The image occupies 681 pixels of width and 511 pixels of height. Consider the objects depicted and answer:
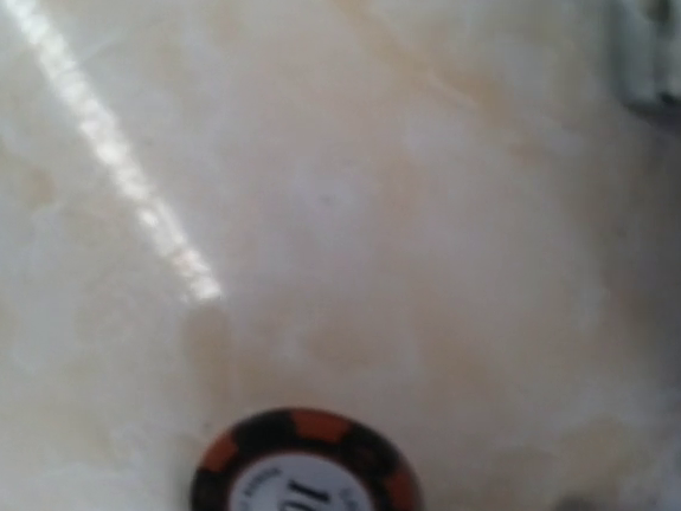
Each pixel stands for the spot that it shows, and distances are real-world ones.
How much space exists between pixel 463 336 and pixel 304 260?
1.12 inches

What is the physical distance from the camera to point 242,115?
9.1cm

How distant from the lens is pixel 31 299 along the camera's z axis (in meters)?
0.100

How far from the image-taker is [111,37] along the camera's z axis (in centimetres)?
9.0

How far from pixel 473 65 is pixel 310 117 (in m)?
0.026

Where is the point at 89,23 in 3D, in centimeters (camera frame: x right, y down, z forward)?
(-4.0, -3.8, 8.9)

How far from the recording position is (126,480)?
0.106 meters

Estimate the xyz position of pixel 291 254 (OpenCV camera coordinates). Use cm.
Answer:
(-0.8, 0.0, 9.5)

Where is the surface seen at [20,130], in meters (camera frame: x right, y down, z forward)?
(-0.054, -0.021, 0.094)

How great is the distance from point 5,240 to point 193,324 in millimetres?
37

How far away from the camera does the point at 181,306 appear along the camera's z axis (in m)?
0.098

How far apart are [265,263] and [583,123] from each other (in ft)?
0.178

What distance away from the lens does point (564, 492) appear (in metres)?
0.102

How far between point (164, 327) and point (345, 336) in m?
0.031

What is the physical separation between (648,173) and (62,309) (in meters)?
0.101

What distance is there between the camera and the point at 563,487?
10.2 cm

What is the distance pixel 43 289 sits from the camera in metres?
0.099

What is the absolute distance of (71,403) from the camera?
0.340 ft
